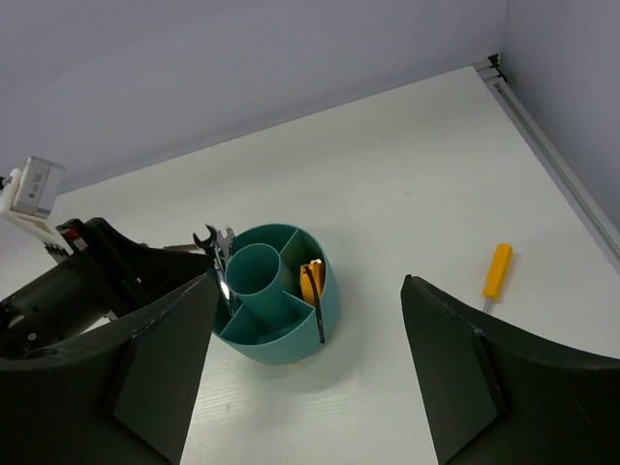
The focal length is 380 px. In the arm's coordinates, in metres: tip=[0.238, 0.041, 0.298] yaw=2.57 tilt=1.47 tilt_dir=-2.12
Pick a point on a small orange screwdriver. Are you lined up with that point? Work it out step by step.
Small orange screwdriver: pixel (500, 263)
Where the gripper would land if lowered vertically: (392, 415)
Offset right in the picture ≈ 0.139 m
Offset up in the picture ≈ 0.146 m
Picture right, in the arm's axes = (cos(yaw), sin(yaw)) = (cos(2.57), sin(2.57)) = (-0.841, 0.541)
Picture up, in the arm's axes = (-sin(yaw), cos(yaw)) = (-0.541, -0.841)
Move = offset right · picture right + offset up · picture up = 0.139 · (-0.841, 0.541) + 0.146 · (-0.541, -0.841) = (-0.196, -0.048) m
Goal = tip + move = (0.238, 0.041) + (-0.196, -0.048) = (0.042, -0.007) m
Length of the move = √((-0.196)² + (-0.048)²) = 0.202 m
Lined up (within 0.02 m)? 0.202 ≥ 0.02, so no
